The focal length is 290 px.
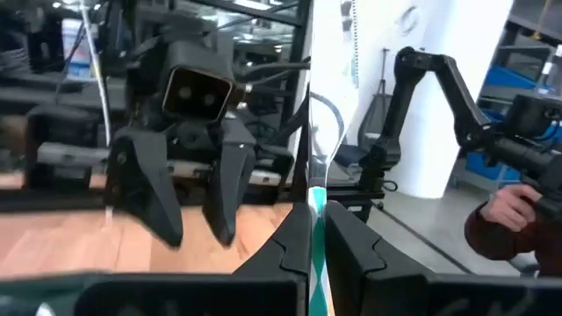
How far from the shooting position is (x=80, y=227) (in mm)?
493

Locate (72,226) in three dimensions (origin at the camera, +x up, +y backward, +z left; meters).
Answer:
(-0.115, -0.494, 0.372)

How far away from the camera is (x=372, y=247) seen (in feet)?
0.22

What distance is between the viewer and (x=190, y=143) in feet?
0.73

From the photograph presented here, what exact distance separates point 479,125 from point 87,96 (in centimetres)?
102.4

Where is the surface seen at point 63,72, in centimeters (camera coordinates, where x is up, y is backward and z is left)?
(30.8, -97.7, 76.6)

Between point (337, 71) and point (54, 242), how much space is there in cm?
54.2

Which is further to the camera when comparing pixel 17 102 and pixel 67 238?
pixel 17 102

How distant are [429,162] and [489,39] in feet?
4.41

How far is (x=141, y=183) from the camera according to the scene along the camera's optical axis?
7.04 inches

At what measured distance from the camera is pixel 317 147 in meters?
0.10

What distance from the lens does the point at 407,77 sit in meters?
0.71

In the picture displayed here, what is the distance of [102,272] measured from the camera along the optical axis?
1.338 ft

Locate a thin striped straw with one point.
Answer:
[313, 175]

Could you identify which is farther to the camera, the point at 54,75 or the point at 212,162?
the point at 54,75

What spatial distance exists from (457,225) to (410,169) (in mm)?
624

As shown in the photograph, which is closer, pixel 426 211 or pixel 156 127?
pixel 156 127

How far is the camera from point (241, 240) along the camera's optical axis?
1.752 feet
